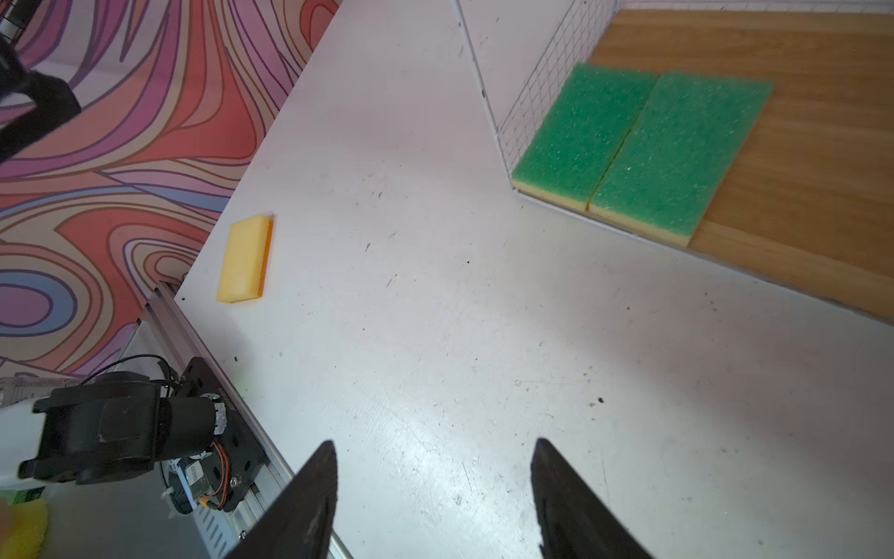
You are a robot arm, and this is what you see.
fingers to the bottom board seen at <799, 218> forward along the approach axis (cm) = 13.8
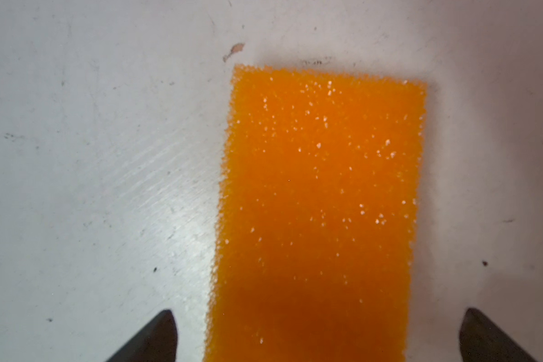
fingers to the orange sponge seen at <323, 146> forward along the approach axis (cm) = 4.9
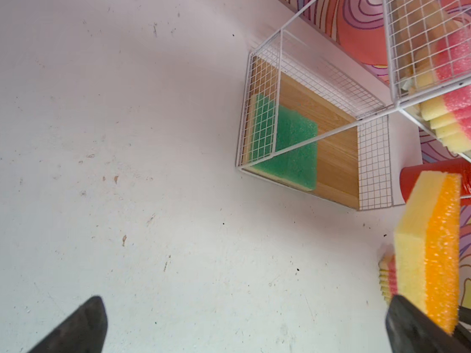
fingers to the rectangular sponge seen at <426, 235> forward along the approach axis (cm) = 5.0
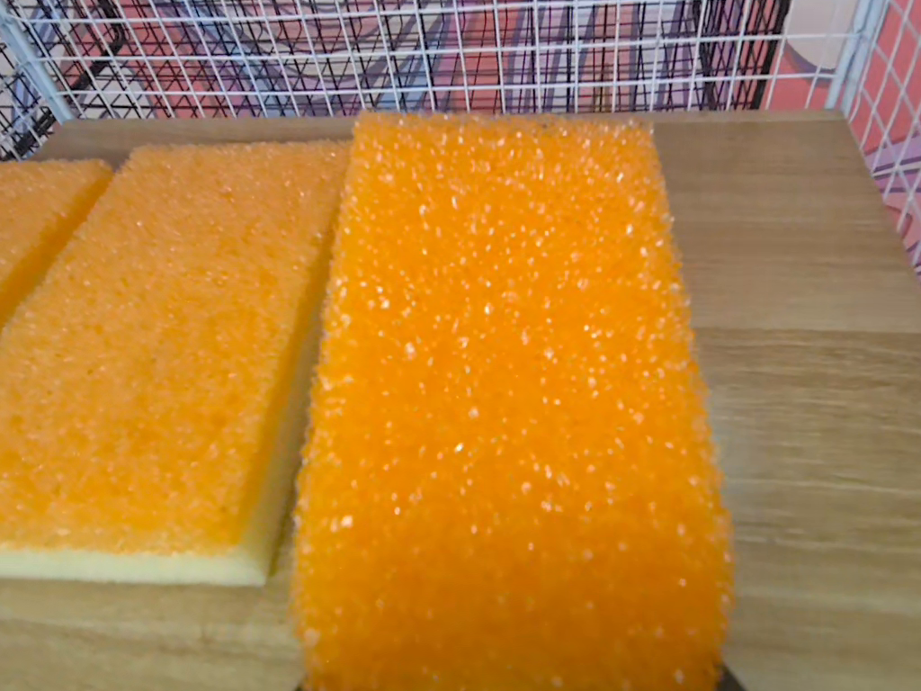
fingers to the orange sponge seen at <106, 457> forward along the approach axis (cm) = 2.8
